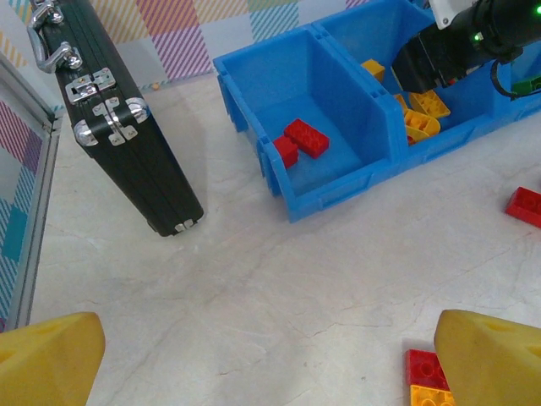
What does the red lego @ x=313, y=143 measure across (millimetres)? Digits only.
35
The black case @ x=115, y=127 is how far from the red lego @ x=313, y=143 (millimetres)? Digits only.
281
